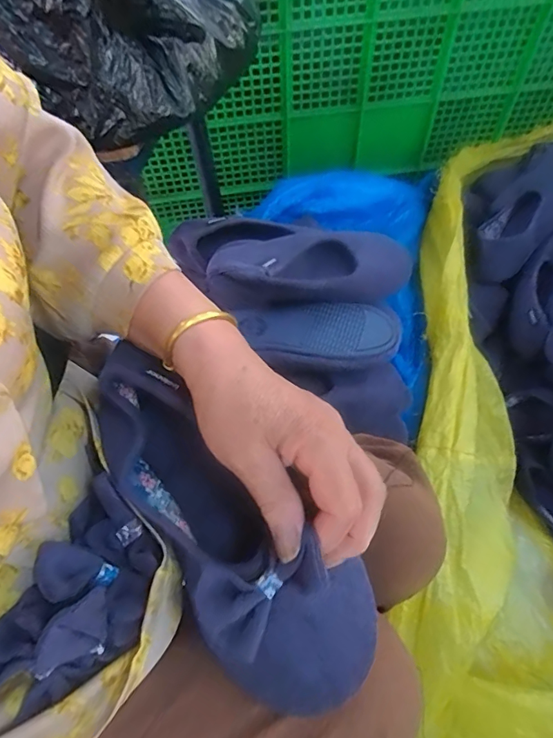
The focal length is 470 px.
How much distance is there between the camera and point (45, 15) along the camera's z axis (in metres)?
0.386

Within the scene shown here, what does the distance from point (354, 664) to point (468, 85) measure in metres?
0.986

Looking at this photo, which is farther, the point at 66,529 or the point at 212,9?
the point at 212,9

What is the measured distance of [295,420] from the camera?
0.805 ft

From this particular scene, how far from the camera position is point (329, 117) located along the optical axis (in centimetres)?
89.8

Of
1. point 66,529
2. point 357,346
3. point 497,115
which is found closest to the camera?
point 66,529

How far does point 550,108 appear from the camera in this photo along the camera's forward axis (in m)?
0.915

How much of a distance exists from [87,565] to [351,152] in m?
0.932

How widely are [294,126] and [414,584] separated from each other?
853 mm

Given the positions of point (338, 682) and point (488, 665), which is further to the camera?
point (488, 665)

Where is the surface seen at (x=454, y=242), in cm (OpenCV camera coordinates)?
(29.2, -20.7, 76.4)

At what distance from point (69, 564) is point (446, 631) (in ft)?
1.573

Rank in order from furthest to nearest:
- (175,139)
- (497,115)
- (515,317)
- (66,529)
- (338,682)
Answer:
(497,115) > (515,317) > (175,139) > (66,529) > (338,682)

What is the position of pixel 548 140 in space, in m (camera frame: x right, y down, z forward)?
(0.565, -0.475, 0.967)

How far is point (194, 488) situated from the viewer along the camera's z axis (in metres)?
0.307

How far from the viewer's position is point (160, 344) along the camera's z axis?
0.290 metres

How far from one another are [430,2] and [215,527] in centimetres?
86.7

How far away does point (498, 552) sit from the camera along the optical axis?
0.615m

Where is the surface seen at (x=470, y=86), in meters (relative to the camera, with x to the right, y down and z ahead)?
(0.367, -0.533, 0.880)

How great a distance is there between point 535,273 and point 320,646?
2.508 ft

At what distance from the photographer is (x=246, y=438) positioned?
247 mm

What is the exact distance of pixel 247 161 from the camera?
0.946m

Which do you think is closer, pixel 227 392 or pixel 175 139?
pixel 227 392
